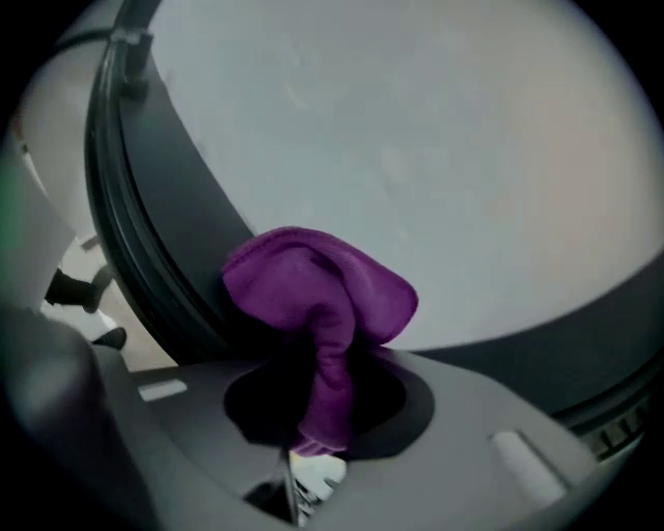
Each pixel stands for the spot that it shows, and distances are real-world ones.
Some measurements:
How far is the spot at pixel <326, 385> to the spot at pixel <294, 323>? Round it.
Approx. 4 cm
How far is the spot at pixel <346, 355> to the spot at pixel <337, 370>? Round it.
Approx. 1 cm
How far is the spot at pixel <346, 368> to the spot at pixel <327, 342>? Round it.
Approx. 2 cm
Estimate depth: the spot at pixel <326, 385>. Round it.
Approx. 8 cm
Is the spot at pixel <346, 355> less than 5 cm away from where the picture was taken? Reply YES or NO.
NO
is the spot at pixel <346, 368> closer than 4 cm to the camera
Reply YES or NO.
NO
How far is the spot at pixel <327, 342> from where the picture was taken? Round it.
Approx. 9 cm
